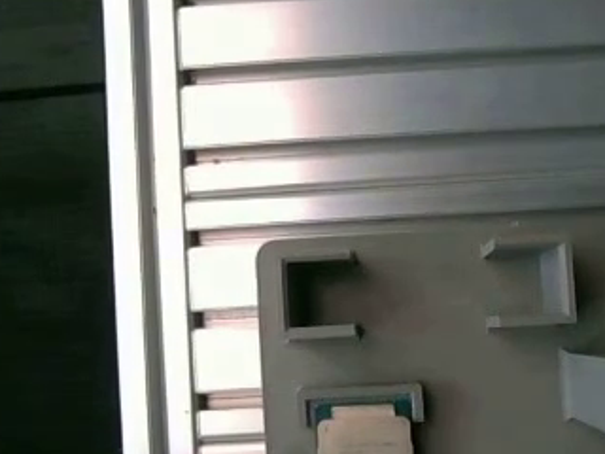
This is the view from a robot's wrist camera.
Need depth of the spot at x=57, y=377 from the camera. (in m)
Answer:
It's 1.24 m away.
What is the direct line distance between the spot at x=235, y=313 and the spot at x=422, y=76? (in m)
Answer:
0.15 m
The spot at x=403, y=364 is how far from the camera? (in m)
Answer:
It's 0.35 m away.
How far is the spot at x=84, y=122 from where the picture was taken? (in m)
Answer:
Close to 1.29 m.
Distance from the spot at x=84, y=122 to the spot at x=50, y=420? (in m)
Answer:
Estimated: 0.49 m.
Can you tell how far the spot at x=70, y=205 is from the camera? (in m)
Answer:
It's 1.28 m away.
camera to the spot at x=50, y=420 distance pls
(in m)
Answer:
Roughly 1.23 m from the viewpoint.
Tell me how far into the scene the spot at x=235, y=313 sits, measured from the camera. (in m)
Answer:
I'd estimate 0.37 m.
